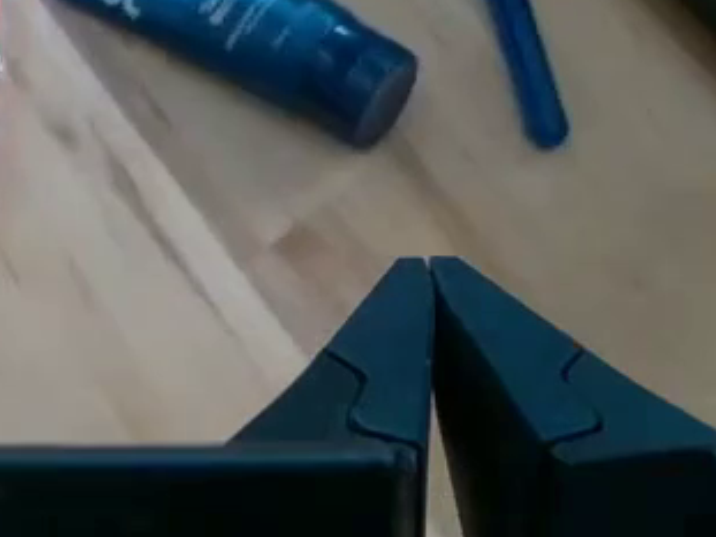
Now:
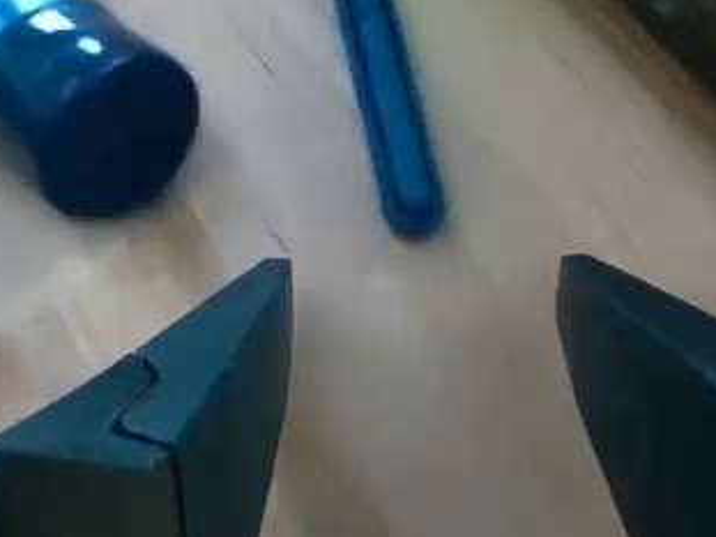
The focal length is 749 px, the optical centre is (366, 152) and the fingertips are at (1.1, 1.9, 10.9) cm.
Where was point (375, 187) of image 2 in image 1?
[520, 118]
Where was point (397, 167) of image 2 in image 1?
[542, 109]
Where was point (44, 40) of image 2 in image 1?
[345, 50]
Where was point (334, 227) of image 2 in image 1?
[496, 144]
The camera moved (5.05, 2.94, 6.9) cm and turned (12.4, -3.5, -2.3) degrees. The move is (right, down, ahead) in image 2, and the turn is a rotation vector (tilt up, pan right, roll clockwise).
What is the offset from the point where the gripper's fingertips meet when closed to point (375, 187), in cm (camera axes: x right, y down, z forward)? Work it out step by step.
In image 1: (520, 118)
Lens distortion: small
Without the rotation = (520, 118) rotated by (-12.4, 3.5, 2.3) degrees = (569, 290)
Disparity in x = 569 - 375 = 194 px
Pixels from centre = 569 - 366 = 203 px
Depth = (focal length · move right - pixels from centre · move ahead) / disparity = (749 · 5.05 - 203 · 6.9) / 194 = (3782.45 - 1400.7) / 194 = 2381.75 / 194 = 12.3 cm
Right of the camera = (x - centre x) · depth / focal length = (375 - 366) · 12.3 / 749 = 0.1 cm
Down from the camera = (y - centre y) · depth / focal length = (187 - 152) · 12.3 / 749 = 0.6 cm
Offset = (right, down, depth) - fingertips = (0.1, 0.6, 12.3) - (1.1, 1.9, 10.9) = (-1.0, -1.3, 1.4) cm
Would closing now pinch that exact spot? no
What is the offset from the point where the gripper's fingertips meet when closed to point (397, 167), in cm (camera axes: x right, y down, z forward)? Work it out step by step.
In image 1: (542, 109)
Lens distortion: small
Without the rotation = (542, 109) rotated by (-12.4, 3.5, 2.3) degrees = (592, 281)
Disparity in x = 592 - 397 = 195 px
Pixels from centre = 592 - 366 = 226 px
Depth = (focal length · move right - pixels from centre · move ahead) / disparity = (749 · 5.05 - 226 · 6.9) / 195 = (3782.45 - 1559.4) / 195 = 2223.05 / 195 = 11.4 cm
Right of the camera = (x - centre x) · depth / focal length = (397 - 366) · 11.4 / 749 = 0.5 cm
Down from the camera = (y - centre y) · depth / focal length = (167 - 152) · 11.4 / 749 = 0.2 cm
Offset = (right, down, depth) - fingertips = (0.5, 0.2, 11.4) - (1.1, 1.9, 10.9) = (-0.6, -1.7, 0.5) cm
Would closing now pinch that exact spot? maybe
